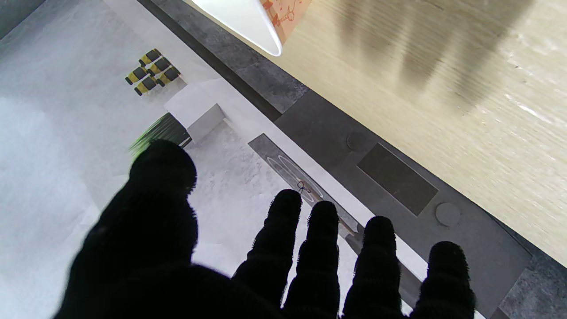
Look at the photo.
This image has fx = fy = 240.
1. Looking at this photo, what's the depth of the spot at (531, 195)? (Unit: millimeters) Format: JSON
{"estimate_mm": 216}
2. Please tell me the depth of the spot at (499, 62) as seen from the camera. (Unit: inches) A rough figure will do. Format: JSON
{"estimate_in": 5}
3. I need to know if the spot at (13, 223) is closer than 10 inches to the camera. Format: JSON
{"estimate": false}
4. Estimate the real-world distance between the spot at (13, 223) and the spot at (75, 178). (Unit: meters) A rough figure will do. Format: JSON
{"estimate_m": 0.15}
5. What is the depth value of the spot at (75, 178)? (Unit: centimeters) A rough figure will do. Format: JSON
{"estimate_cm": 48}
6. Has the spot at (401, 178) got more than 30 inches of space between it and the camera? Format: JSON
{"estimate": false}
